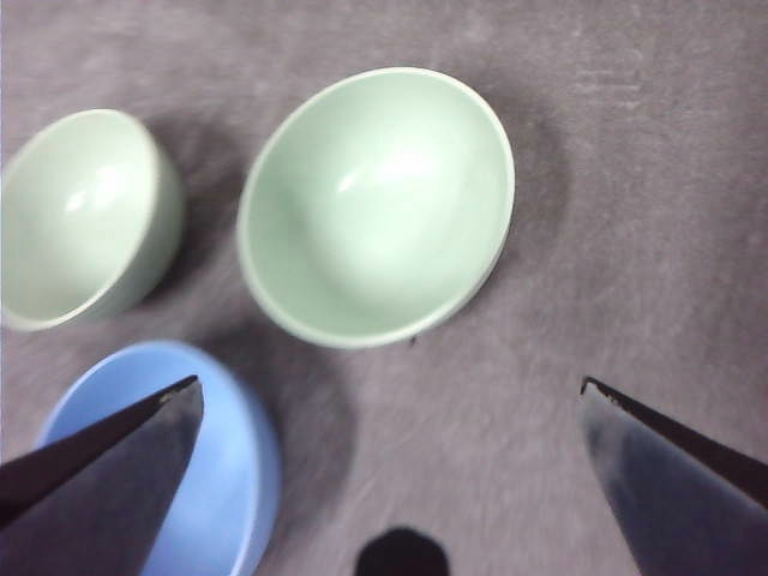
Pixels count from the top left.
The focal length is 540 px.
1. my fingertips and the blue bowl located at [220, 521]: how far apart? Use a full sentence.
The distance from the fingertips to the blue bowl is 21.3 centimeters.
